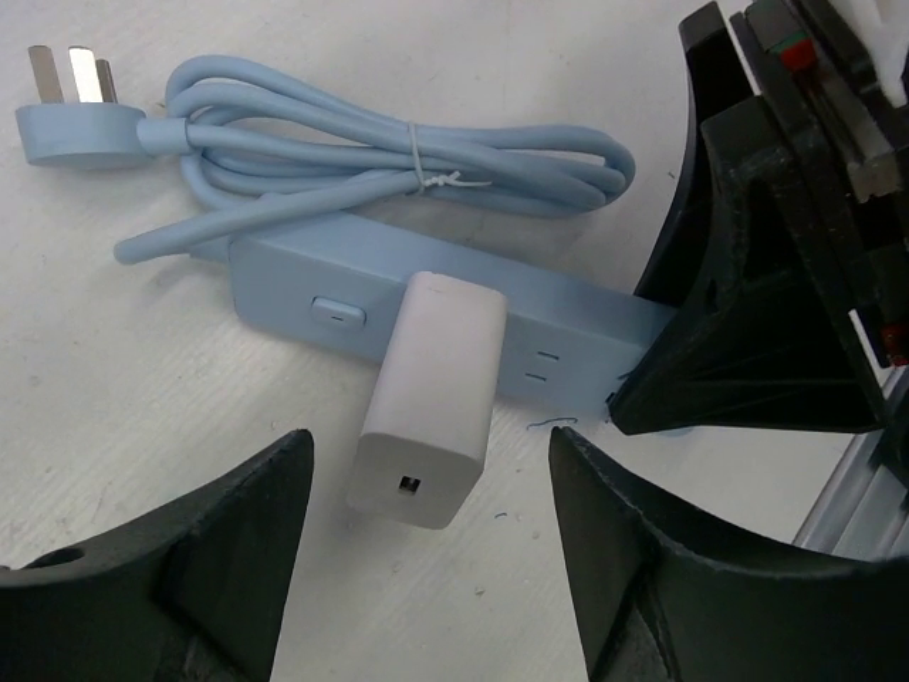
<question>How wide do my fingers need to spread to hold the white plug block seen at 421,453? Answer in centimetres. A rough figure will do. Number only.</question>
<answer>3</answer>
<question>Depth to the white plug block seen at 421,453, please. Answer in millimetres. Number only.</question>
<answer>139</answer>
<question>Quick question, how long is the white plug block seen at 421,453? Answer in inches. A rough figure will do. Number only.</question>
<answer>3</answer>
